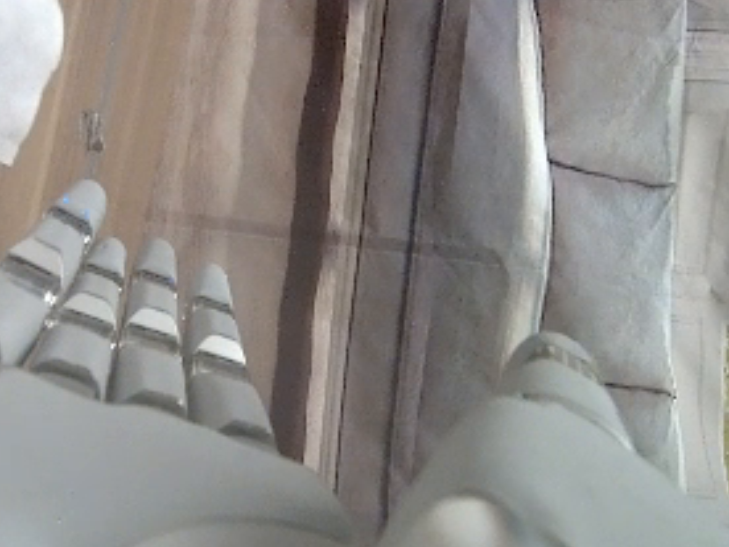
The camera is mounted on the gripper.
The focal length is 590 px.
Say how far the spot at pixel (497, 302) is from the spot at pixel (186, 9).
(1) 39.1 cm
(2) 26.3 cm
Answer:
1
How much distance separates the camera from the spot at pixel (497, 302)?
(1) 29.5 cm
(2) 60.3 cm
Answer:
2
Measure the spot at pixel (421, 405) to the spot at pixel (217, 170), straight line.
(1) 28.9 cm
(2) 61.3 cm
Answer:
1
Which of the spot at pixel (217, 170) and the spot at pixel (46, 188) is at the greater distance from the camera?
(1) the spot at pixel (46, 188)
(2) the spot at pixel (217, 170)
Answer:
2
Camera-wise, the spot at pixel (693, 167) or the spot at pixel (389, 257), which is closer?
(1) the spot at pixel (389, 257)
(2) the spot at pixel (693, 167)
Answer:
1
From the camera, how far is the spot at pixel (421, 405)?
(1) 60.1 cm
(2) 36.1 cm
Answer:
1
Find the depth of the spot at pixel (186, 9).
(1) 11.4 cm
(2) 24.7 cm
(3) 53.5 cm
(4) 5.3 cm
Answer:
3
